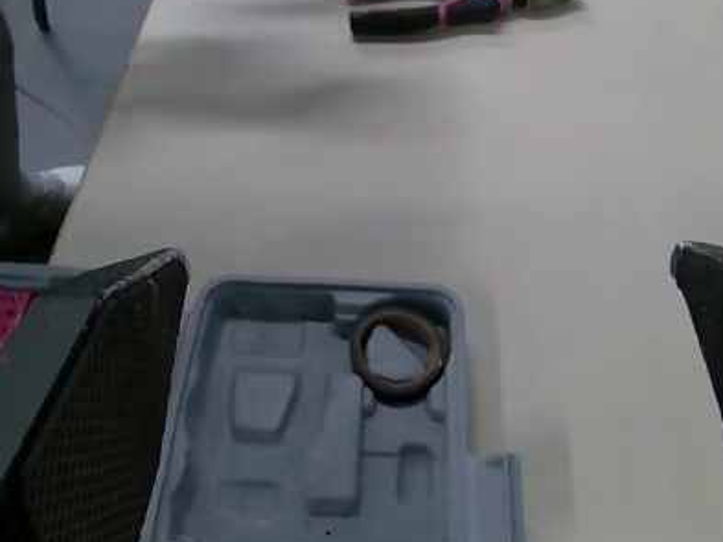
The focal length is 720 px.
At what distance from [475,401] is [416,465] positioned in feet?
0.137

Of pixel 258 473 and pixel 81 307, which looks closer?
pixel 81 307

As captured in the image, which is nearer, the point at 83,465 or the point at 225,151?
the point at 83,465

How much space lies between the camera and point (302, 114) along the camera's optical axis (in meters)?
0.415

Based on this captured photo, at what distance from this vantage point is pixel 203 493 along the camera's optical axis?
295 millimetres

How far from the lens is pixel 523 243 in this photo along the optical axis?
1.200 ft

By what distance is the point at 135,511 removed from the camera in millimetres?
83

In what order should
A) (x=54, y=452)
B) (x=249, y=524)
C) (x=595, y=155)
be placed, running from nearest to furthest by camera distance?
(x=54, y=452) < (x=249, y=524) < (x=595, y=155)

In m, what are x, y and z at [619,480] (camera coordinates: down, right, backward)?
(0.086, 0.107, -0.303)

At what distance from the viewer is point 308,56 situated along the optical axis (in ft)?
1.444

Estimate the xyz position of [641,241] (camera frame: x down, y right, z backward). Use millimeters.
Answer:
(-15, 143, -366)

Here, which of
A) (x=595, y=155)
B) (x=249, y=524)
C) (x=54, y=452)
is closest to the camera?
(x=54, y=452)

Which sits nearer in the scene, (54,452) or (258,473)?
(54,452)

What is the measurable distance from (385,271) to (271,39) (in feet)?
0.612

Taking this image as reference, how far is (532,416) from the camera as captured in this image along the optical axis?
31.8 cm

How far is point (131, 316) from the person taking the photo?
0.269 ft

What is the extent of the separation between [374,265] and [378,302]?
0.111ft

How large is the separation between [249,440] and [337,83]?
222 mm

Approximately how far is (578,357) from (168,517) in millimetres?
188

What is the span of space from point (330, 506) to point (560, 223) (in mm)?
184

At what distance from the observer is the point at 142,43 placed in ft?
1.480

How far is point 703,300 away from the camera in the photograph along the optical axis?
0.307ft

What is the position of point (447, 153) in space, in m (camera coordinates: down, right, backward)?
(-0.066, 0.048, -0.398)
